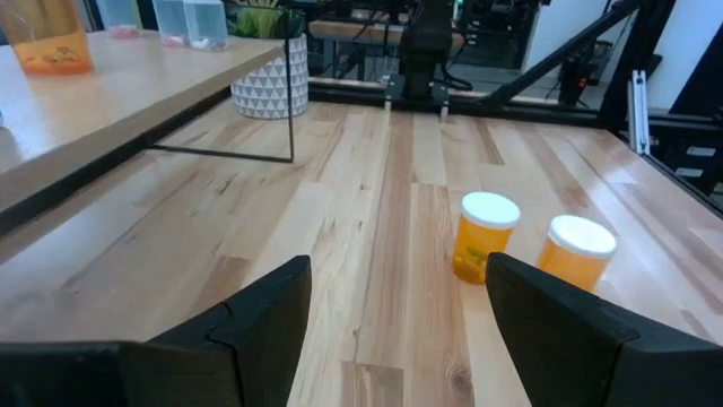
the orange bottle at pixel (41, 23) vertical displacement from gripper boresight, wrist camera: up 86 millimetres
the orange bottle at pixel (41, 23) sideways correction: left 213 millimetres
jaw tip to the white cap at pixel (490, 210) distance: 194 millimetres
the orange bottle at pixel (41, 23) forward offset from the gripper tips along the approach axis: 156 millimetres
